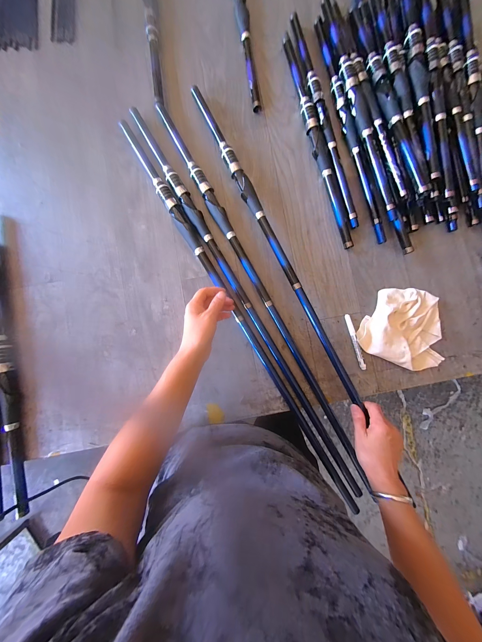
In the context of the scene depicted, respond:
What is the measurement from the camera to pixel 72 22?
1.720 feet

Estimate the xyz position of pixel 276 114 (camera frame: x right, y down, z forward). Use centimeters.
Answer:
(8.3, -48.0, 52.1)

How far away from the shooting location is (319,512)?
0.796ft

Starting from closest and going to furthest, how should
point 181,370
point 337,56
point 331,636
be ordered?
point 331,636 < point 181,370 < point 337,56

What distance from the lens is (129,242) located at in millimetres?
493

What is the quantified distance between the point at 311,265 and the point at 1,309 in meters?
0.664

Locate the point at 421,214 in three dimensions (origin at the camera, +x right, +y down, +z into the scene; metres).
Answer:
(0.391, -0.232, 0.484)

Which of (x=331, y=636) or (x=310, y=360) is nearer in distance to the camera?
(x=331, y=636)

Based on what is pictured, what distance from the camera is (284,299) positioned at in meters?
0.494

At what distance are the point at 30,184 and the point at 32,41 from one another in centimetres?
34.3

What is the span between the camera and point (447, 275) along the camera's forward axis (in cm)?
50.1

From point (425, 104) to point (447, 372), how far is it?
1.817 feet

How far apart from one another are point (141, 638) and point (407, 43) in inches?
36.52

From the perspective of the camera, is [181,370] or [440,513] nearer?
[181,370]

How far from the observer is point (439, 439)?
1.232 meters

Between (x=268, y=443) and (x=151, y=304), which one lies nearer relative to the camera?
(x=268, y=443)

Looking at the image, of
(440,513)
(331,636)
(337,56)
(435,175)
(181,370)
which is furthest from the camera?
(440,513)

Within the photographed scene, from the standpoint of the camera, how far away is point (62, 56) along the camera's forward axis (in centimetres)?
51.7

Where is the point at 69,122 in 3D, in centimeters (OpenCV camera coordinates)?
(-38.5, -44.7, 50.3)

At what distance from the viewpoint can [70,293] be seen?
18.99 inches

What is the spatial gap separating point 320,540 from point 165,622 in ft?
0.434

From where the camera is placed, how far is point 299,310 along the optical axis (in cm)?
49.4

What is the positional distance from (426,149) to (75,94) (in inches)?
29.93
